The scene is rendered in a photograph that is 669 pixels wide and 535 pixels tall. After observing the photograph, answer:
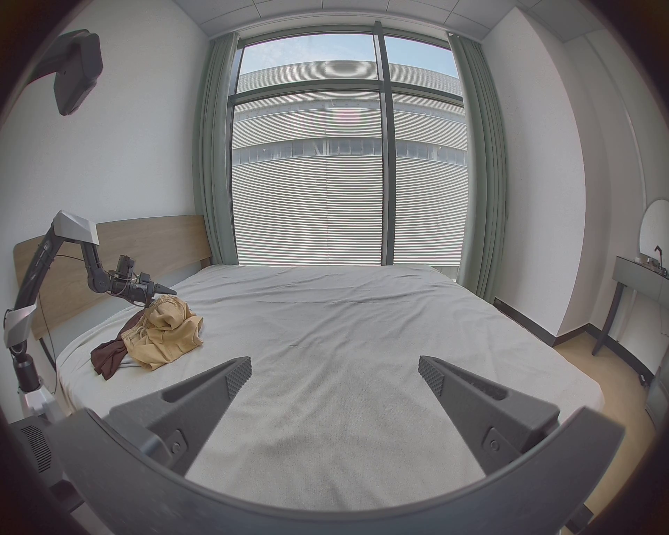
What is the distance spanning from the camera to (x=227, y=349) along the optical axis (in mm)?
502

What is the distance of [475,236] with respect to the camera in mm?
1281

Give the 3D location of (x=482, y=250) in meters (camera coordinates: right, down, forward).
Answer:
(1.288, -0.149, 1.295)

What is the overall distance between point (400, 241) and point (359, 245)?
36.0cm

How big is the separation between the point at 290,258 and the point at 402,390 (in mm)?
1429

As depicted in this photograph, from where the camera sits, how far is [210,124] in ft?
3.668

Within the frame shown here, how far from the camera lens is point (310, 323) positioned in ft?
2.188

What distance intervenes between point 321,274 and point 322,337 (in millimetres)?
704

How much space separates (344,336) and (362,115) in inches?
69.25

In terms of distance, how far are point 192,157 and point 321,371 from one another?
1.956m

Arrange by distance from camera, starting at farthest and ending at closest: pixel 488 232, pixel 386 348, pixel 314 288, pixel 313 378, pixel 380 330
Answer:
pixel 488 232, pixel 314 288, pixel 380 330, pixel 386 348, pixel 313 378

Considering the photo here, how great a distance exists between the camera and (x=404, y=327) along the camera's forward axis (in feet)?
2.035

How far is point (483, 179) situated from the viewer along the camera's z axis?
1.151 metres

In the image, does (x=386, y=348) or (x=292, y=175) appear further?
(x=292, y=175)

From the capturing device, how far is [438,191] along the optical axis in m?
1.357

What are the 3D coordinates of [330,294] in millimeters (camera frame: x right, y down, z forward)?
(-17, 136, 926)

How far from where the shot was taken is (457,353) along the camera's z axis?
448 mm

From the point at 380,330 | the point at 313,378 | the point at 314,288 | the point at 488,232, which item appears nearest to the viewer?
the point at 313,378

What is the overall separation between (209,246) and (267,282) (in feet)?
2.851

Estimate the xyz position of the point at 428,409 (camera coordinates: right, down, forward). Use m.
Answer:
(0.202, 0.302, 0.297)

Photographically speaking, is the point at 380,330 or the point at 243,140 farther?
the point at 243,140

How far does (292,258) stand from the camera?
1.618 metres
